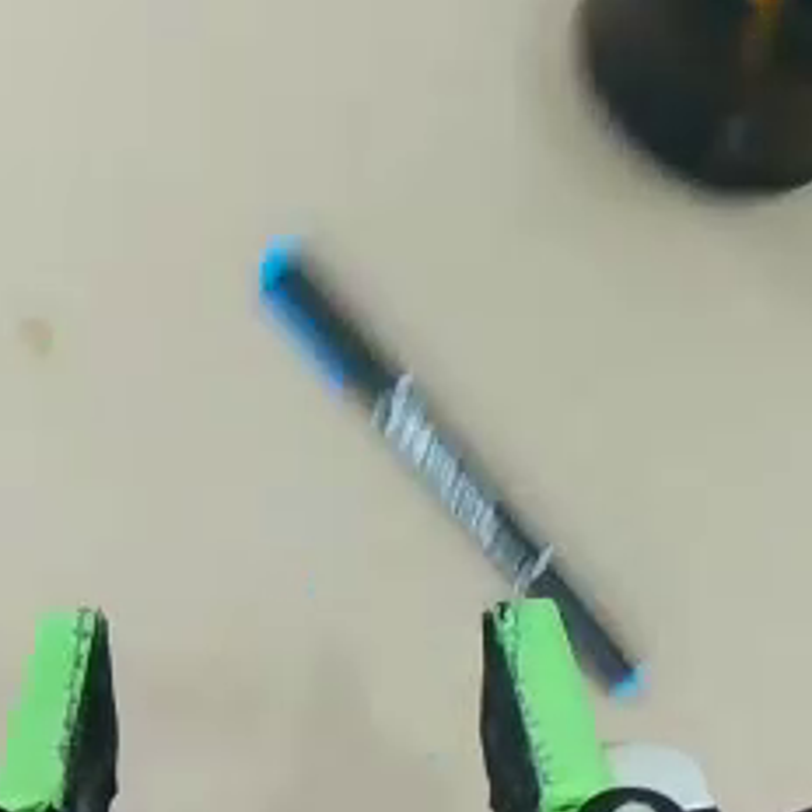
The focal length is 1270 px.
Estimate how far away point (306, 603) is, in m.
0.289
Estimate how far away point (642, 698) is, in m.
0.279
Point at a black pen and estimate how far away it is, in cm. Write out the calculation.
Position in the image: (453, 477)
Opposite edges: (262, 253), (633, 691)
Span in pixels = sqrt((633 - 262)**2 + (691 - 253)**2) = 574 px
True span ~ 13.6 cm
Depth = focal length * true span / span in pixels = 1270 * 13.6 / 574 = 30.1 cm
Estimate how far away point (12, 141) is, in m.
0.318
